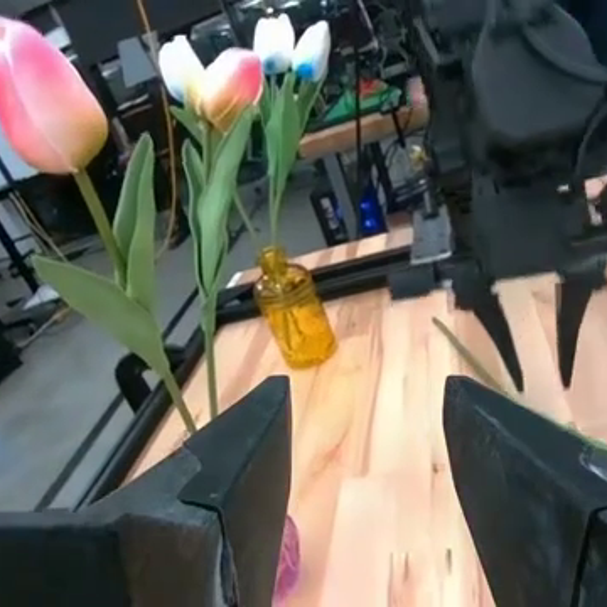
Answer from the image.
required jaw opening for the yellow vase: 61 mm.
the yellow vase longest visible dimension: 135 mm.
